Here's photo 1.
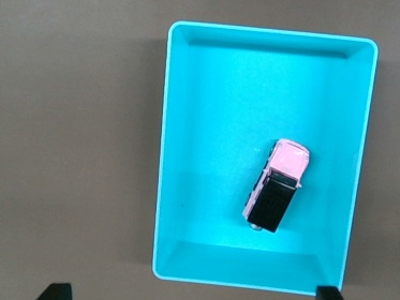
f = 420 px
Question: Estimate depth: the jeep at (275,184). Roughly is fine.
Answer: About 22 inches.

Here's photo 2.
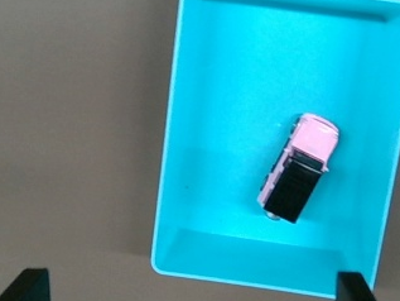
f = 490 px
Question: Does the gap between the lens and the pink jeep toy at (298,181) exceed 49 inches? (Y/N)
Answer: N.

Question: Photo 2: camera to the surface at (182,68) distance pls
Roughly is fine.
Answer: 21 inches.

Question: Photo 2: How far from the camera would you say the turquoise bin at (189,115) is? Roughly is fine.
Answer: About 24 inches.

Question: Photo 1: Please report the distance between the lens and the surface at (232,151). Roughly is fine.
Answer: Close to 24 inches.

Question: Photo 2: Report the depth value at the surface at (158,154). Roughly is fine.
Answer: About 24 inches from the camera.

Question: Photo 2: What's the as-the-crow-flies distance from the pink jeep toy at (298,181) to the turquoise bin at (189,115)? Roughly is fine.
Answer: Around 6 inches, point to point.

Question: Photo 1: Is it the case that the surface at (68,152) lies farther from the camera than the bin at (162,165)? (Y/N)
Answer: Y.

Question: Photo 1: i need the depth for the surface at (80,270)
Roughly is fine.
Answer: 26 inches, roughly.

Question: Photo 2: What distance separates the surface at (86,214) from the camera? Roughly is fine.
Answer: Looks like 26 inches.

